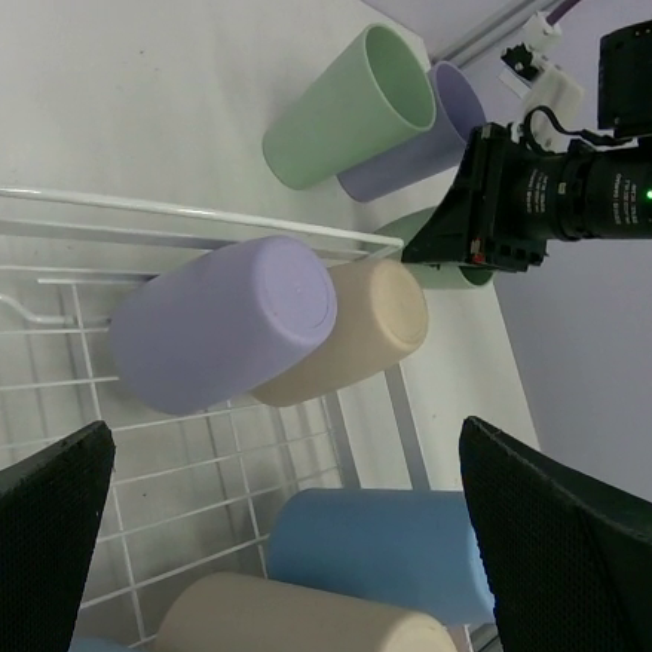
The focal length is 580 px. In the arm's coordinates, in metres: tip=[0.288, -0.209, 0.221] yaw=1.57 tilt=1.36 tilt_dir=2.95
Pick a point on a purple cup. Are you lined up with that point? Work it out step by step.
Purple cup: pixel (441, 124)
Spot straight below the gripper: (5, 519)
Error right in the image ≈ 0.241 m
Error up in the image ≈ 0.325 m
Image right, in the arm's axes = (cos(yaw), sin(yaw)) = (cos(1.57), sin(1.57)) = (0.001, 1.000)
Image up, in the arm's axes = (-sin(yaw), cos(yaw)) = (-1.000, 0.001)
Move = error right * image right + error up * image up = 0.241 * (0.001, 1.000) + 0.325 * (-1.000, 0.001) = (-0.325, 0.241) m
Target = tip + move = (0.288, -0.209) + (-0.325, 0.241) = (-0.037, 0.032) m
Distance to move = sqrt((-0.325)^2 + 0.241^2) = 0.405 m
Lined up (within 0.02 m)? 0.405 >= 0.02, so no
